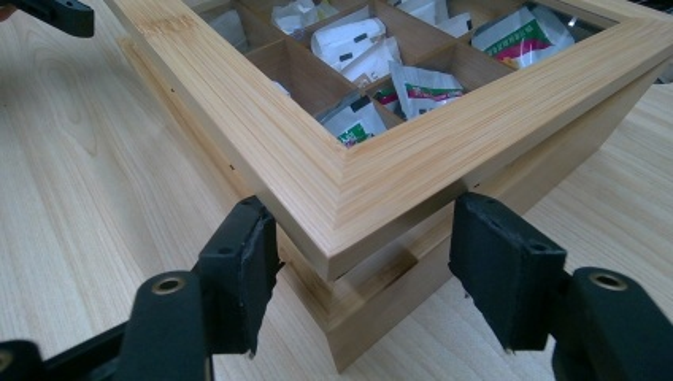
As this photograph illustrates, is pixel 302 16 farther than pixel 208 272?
Yes

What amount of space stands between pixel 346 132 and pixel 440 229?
7.3cm

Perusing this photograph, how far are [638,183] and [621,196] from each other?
0.057 ft

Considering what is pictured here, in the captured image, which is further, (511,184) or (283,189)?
(511,184)

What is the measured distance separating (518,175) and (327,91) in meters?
0.107

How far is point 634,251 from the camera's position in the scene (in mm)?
192

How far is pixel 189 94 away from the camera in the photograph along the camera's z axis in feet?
0.347

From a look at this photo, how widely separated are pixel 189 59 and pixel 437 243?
0.343 ft

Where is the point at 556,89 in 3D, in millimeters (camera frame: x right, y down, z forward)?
(73, -33, 114)

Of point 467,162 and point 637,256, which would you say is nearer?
point 467,162

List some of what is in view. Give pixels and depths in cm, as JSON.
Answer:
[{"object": "windowed lid", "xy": [318, 159], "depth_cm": 8.7}]

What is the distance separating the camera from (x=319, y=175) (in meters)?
0.084

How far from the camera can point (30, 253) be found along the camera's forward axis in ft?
0.702

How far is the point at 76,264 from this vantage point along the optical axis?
208 millimetres

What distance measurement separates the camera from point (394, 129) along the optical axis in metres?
0.094

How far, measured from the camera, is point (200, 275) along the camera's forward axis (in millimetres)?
68

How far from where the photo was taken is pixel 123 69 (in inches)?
12.98

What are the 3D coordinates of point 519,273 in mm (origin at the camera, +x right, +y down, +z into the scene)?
(37, 17, 69)
